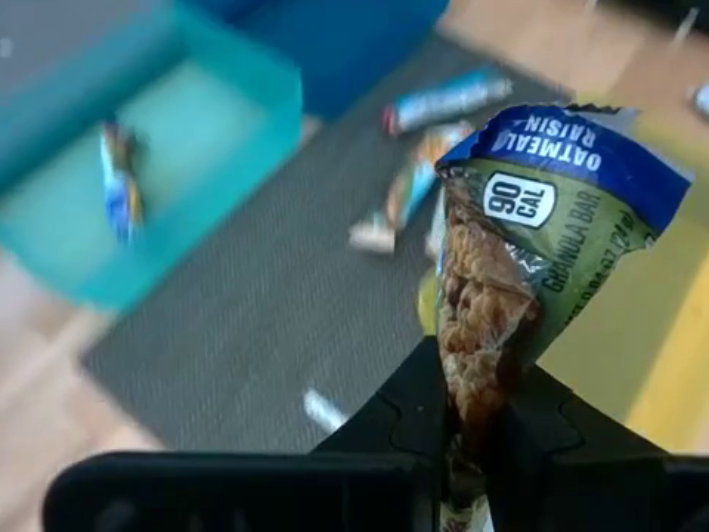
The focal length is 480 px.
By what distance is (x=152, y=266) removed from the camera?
38.2cm

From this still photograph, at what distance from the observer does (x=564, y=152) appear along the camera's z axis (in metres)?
0.078

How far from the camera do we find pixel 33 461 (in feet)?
1.107

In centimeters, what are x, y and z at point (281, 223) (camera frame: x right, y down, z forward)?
(-6.2, -3.6, 42.0)

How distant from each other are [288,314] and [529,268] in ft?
1.039

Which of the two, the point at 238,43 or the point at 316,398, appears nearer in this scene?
the point at 316,398

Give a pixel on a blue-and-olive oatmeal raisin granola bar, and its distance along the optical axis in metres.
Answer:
(536, 222), 0.078 metres

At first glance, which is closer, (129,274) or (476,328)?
(476,328)

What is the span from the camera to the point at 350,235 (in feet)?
1.352

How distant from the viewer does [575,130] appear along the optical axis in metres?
0.079

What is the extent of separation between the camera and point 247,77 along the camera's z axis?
47.0 centimetres

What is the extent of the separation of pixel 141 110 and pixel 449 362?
0.494 meters

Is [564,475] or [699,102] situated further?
[699,102]

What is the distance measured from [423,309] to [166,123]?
30.9cm

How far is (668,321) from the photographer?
1.193ft

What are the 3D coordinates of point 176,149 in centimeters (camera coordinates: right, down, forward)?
(-16.5, -10.8, 46.1)

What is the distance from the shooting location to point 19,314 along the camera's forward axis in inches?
15.37

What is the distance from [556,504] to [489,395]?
2.3 centimetres
